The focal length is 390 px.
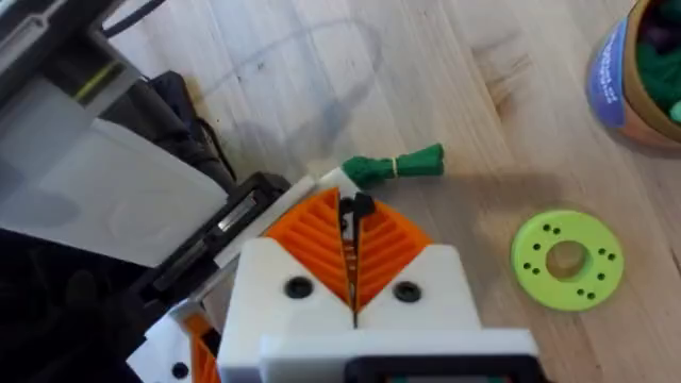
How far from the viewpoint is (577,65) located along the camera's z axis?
1.154 feet

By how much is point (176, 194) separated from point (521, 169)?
0.992 feet

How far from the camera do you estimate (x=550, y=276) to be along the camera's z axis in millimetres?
343

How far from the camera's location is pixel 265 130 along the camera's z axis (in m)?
0.411

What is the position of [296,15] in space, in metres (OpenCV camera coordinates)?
(-0.051, -0.176, 0.401)

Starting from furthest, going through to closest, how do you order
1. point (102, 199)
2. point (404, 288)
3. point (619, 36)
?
point (619, 36), point (102, 199), point (404, 288)

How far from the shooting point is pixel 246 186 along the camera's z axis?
21.1cm

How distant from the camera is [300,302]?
13.1cm

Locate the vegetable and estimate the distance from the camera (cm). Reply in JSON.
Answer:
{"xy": [393, 165], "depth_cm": 36.1}

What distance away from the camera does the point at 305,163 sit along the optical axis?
40.3 centimetres

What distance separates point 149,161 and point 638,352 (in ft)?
1.386

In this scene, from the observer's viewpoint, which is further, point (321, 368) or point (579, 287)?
point (579, 287)

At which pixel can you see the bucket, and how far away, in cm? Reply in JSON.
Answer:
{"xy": [637, 79], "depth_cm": 25.4}

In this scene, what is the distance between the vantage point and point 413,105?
381mm

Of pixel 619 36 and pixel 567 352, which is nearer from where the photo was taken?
pixel 619 36

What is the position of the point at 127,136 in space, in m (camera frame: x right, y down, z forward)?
(-0.090, -0.020, 0.160)

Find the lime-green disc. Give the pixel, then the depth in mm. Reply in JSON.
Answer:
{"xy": [567, 259], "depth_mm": 356}

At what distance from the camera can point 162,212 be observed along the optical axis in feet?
0.622

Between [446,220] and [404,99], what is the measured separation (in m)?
0.125

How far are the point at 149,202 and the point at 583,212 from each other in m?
0.353
